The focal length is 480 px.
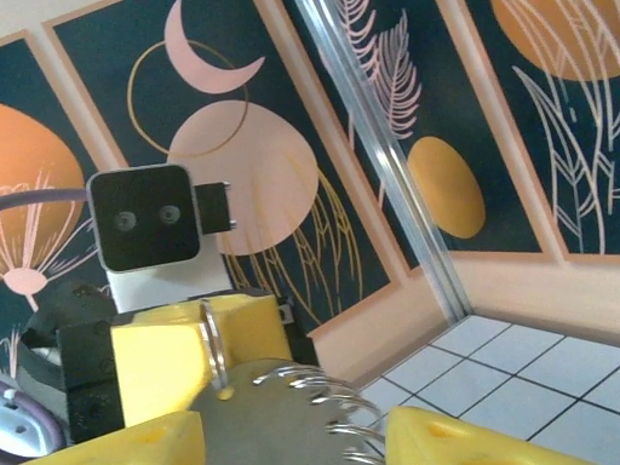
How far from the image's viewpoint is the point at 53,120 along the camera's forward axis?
69.8 cm

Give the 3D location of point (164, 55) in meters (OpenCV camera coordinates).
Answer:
(-0.230, -0.279, 0.754)

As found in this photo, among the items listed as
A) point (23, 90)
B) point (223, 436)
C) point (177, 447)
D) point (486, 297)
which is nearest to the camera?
point (177, 447)

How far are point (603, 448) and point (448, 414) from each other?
0.19 metres

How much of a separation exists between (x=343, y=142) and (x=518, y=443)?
2.622 feet

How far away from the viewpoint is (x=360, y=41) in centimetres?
79.6

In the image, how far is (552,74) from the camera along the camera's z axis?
1.738ft

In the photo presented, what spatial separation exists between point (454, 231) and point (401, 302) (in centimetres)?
15.9

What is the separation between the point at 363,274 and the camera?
856mm

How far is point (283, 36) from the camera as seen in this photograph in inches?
32.20

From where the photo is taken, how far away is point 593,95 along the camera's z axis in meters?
0.50

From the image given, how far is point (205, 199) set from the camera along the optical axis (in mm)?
208

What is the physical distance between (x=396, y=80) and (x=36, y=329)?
2.159ft

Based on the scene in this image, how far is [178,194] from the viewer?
19.9cm

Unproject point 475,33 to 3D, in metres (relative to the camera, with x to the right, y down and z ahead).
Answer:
(0.197, -0.237, 0.591)

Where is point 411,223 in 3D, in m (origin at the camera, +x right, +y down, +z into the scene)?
(0.180, -0.015, 0.871)

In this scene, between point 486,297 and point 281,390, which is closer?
point 281,390

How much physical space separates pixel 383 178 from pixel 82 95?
20.05 inches

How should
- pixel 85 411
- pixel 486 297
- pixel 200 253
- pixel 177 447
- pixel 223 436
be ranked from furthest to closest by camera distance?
pixel 486 297 → pixel 200 253 → pixel 85 411 → pixel 223 436 → pixel 177 447

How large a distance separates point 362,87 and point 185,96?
0.976 feet

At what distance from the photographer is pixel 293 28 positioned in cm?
82.3

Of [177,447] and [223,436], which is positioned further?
[223,436]

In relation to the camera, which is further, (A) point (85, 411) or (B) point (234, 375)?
(A) point (85, 411)
